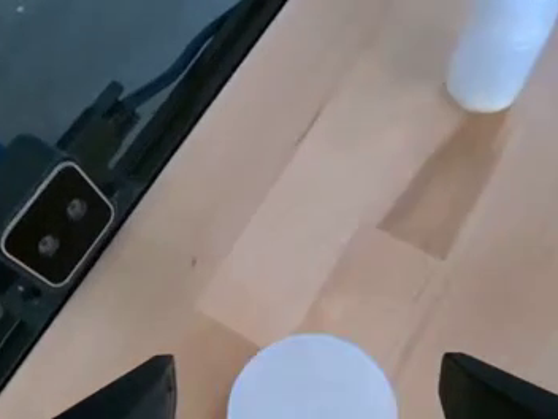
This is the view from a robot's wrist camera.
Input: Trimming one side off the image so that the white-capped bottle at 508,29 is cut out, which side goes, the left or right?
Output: right
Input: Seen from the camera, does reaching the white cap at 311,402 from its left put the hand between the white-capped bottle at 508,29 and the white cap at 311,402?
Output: no
